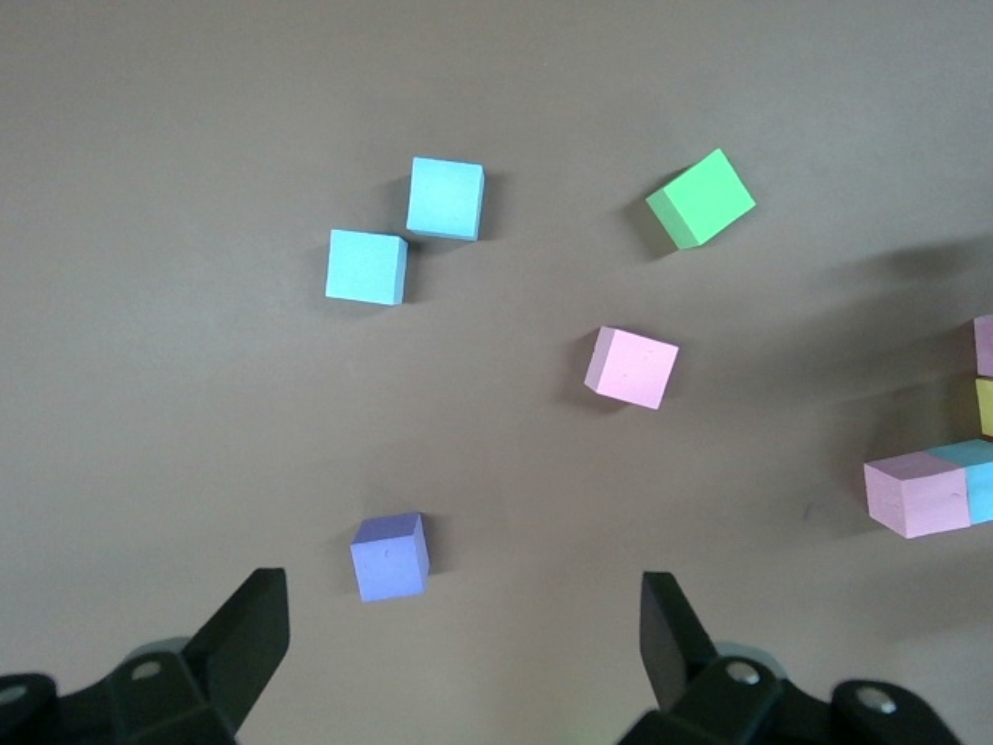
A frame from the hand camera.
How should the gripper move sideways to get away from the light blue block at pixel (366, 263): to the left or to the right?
right
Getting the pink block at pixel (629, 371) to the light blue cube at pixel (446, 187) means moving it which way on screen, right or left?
left
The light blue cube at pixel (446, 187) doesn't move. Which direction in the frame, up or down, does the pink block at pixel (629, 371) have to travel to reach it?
up
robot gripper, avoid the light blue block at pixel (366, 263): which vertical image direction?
down
